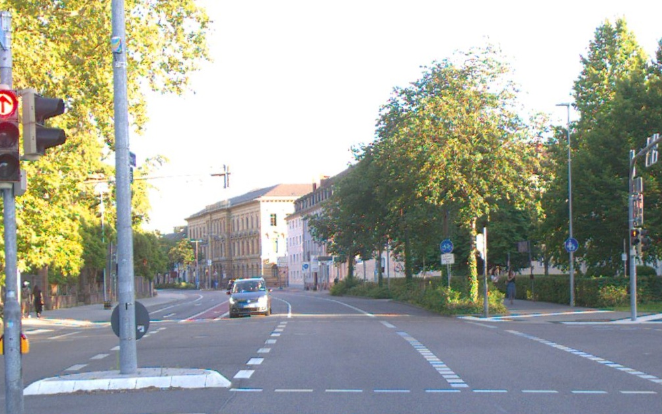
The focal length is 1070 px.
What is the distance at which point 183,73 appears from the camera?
42.9m

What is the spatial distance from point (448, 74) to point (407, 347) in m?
22.0

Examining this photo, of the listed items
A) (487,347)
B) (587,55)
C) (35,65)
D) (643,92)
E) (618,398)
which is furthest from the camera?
(587,55)

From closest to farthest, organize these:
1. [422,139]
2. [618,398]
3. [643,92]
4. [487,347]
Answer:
[618,398], [487,347], [422,139], [643,92]

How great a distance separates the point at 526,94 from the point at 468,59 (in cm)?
270

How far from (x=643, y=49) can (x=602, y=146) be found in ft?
31.6

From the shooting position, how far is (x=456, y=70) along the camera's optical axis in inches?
1706

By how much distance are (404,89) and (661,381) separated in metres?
36.9

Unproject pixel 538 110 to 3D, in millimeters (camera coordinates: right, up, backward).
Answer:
(8062, 3548, -41504)

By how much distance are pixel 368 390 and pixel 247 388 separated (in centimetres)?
174

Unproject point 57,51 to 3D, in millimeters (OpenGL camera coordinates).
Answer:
(-9387, 5078, -37429)

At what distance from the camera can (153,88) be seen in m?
40.9

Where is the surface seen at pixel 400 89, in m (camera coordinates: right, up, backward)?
(3.24, 5.21, -50.33)

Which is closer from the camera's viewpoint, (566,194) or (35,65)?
(35,65)

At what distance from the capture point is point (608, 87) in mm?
54274

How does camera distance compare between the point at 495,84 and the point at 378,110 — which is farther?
the point at 378,110

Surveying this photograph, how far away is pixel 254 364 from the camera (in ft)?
64.3

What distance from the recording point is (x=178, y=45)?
4190 cm

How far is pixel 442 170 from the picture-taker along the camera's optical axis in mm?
41628

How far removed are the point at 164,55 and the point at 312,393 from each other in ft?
98.9

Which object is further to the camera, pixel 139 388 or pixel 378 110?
pixel 378 110

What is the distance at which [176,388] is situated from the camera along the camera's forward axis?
15.2 m

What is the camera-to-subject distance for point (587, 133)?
48.3 m
